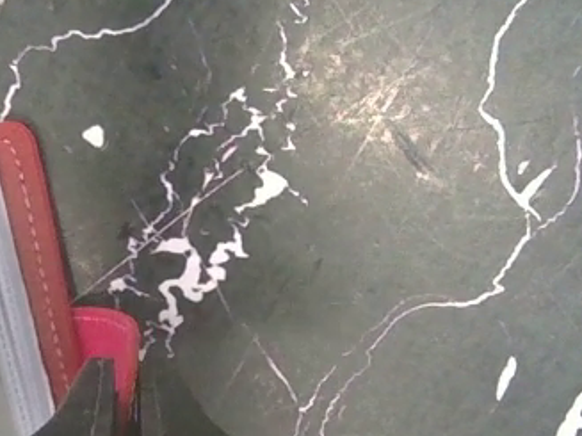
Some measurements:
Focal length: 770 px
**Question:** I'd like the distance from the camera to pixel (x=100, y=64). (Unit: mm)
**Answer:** Depth: 151 mm.

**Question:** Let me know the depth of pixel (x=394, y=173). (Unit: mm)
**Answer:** It's 163 mm away.

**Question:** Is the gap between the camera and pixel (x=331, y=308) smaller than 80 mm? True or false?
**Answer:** false

